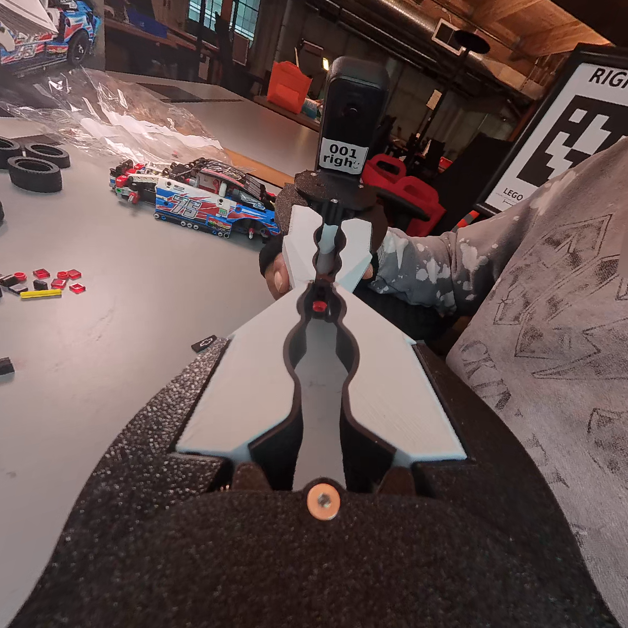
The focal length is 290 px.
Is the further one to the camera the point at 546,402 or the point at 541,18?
the point at 541,18

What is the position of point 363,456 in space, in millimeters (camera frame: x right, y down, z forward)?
(12, 35, 71)

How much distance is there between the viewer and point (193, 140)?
0.580 meters

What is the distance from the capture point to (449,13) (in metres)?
4.749

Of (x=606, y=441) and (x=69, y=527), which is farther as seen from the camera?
(x=606, y=441)

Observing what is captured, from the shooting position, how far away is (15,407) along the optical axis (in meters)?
0.175

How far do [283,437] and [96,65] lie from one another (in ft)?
2.455

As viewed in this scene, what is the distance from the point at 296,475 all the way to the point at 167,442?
16.1 cm

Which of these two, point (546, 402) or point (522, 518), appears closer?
point (522, 518)

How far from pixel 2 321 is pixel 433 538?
0.292m

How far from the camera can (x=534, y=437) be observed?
0.199 metres

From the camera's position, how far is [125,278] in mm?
286

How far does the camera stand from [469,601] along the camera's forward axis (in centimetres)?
4.0

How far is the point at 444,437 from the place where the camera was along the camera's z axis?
66mm

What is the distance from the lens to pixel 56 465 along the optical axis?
16.1 cm

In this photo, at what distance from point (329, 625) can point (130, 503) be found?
41 mm

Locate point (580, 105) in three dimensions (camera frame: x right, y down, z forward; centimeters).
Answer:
(48.8, -38.2, 51.8)

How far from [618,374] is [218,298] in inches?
12.99

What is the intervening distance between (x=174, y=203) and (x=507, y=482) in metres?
0.434

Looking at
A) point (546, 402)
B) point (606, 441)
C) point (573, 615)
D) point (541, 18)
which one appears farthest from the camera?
point (541, 18)

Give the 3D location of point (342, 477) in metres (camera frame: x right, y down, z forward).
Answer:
(0.021, 0.121, 0.213)

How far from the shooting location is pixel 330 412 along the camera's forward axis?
0.254m

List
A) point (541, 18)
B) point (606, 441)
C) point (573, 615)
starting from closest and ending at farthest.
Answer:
1. point (573, 615)
2. point (606, 441)
3. point (541, 18)
